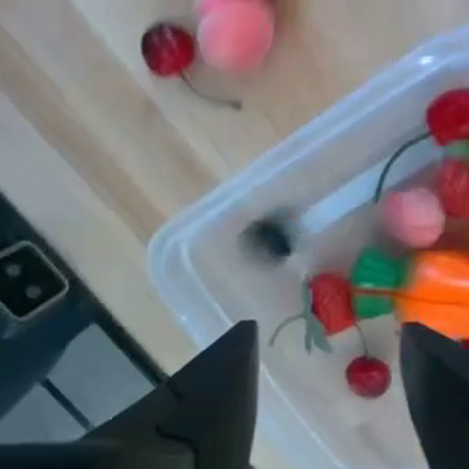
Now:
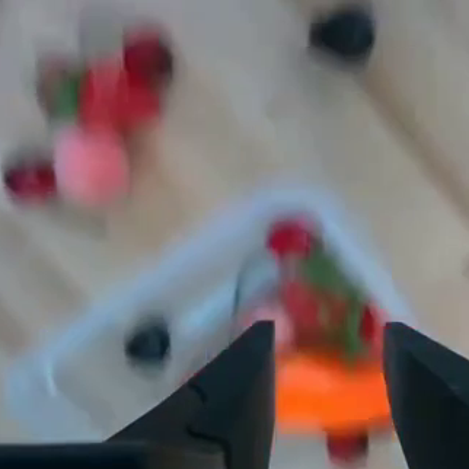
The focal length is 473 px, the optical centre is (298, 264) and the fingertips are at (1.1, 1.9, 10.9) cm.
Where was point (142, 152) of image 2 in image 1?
[287, 16]
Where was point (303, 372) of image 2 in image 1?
[448, 272]
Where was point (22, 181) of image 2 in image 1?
[162, 46]
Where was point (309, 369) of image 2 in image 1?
[456, 270]
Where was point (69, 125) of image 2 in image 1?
out of view
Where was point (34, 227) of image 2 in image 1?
[168, 105]
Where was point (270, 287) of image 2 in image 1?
[423, 171]
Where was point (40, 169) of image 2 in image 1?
[181, 34]
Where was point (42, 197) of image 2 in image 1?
[179, 67]
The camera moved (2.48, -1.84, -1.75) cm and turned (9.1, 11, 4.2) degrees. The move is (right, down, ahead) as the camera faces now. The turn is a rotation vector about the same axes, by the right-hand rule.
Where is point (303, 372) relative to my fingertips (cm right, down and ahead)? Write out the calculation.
Match in image 1: (448, 272)
Lens distortion: small
With the camera's turn undone = (448, 272) rotated by (-9.1, -11, -4.2) degrees = (357, 339)
Disparity in x = 357 - 303 = 54 px
Pixels from centre = 357 - 298 = 59 px
Depth = (focal length * move right - pixels from centre * move ahead) / disparity = (473 * 2.48 - 59 * (-1.75)) / 54 = (1173.04 - (-103.25)) / 54 = 1276.29 / 54 = 23.6 cm
Right of the camera = (x - centre x) * depth / focal length = (303 - 298) * 23.6 / 473 = 0.2 cm
Down from the camera = (y - centre y) * depth / focal length = (372 - 264) * 23.6 / 473 = 5.4 cm
Offset = (right, down, depth) - fingertips = (0.2, 5.4, 23.6) - (1.1, 1.9, 10.9) = (-0.9, 3.5, 12.7) cm
Between the fingers? no
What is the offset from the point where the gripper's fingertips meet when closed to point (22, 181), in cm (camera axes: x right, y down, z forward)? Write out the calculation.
Match in image 1: (162, 46)
Lens distortion: small
With the camera's turn undone = (162, 46) rotated by (-9.1, -11, -4.2) degrees = (54, 132)
Disparity in y = 132 - 181 = -49 px
Pixels from centre = 132 - 264 = -132 px
Depth = (focal length * move down - pixels from centre * move ahead) / disparity = (473 * (-1.84) - (-132) * (-1.75)) / (-49) = (-870.32 - 231) / (-49) = -1101.32 / (-49) = 22.5 cm
Right of the camera = (x - centre x) * depth / focal length = (22 - 298) * 22.5 / 473 = -13.1 cm
Down from the camera = (y - centre y) * depth / focal length = (181 - 264) * 22.5 / 473 = -3.9 cm
Offset = (right, down, depth) - fingertips = (-13.1, -3.9, 22.5) - (1.1, 1.9, 10.9) = (-14.2, -5.8, 11.6) cm
Between the fingers? no
